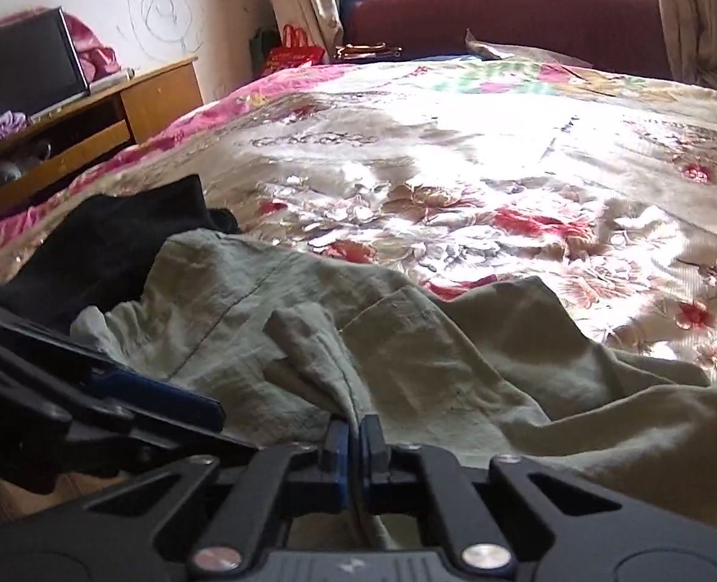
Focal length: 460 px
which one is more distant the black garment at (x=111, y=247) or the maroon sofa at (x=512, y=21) maroon sofa
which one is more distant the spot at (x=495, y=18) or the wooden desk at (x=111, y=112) spot at (x=495, y=18)
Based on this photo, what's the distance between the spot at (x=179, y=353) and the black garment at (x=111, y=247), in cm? 16.6
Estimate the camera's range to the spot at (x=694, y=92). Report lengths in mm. 782
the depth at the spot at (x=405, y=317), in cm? 25.5
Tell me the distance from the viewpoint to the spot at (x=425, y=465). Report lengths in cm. 9.0
